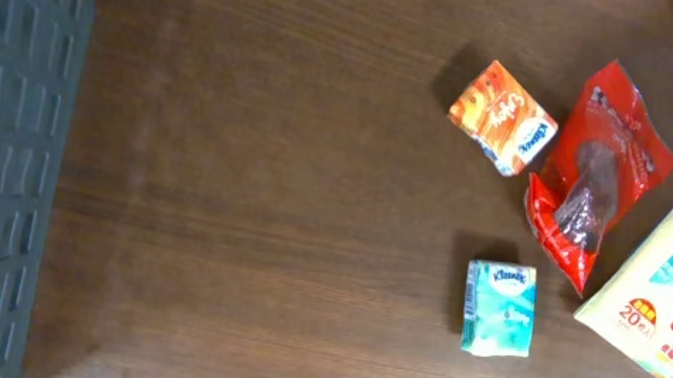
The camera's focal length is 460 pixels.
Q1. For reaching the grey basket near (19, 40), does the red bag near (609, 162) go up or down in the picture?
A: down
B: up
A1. B

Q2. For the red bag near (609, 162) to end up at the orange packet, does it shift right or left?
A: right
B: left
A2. B

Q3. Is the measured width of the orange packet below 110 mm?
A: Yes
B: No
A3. A

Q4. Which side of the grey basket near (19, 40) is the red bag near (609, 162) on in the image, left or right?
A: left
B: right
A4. B

